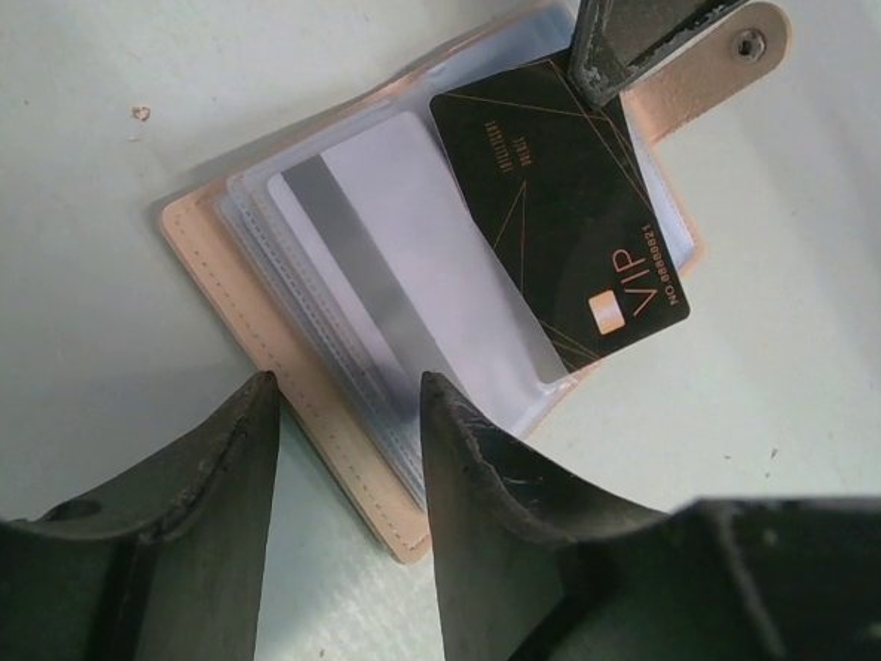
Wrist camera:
the tan card holder at (734, 55) camera range = 8 inches
the black VIP card at (543, 159) maximum length = 3 inches
